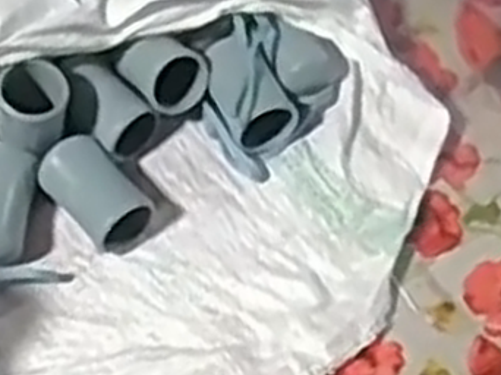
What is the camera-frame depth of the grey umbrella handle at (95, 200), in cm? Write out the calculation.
Edge pixels: (51, 147), (139, 239)
Real span across the line of sight: about 6.8 cm
Span in the image = sqrt((139 - 51)^2 + (239 - 147)^2) = 127 px
Focal length: about 1170 px
Distance = focal length * real span / span in the image = 1170 * 6.8 / 127 = 62.6 cm
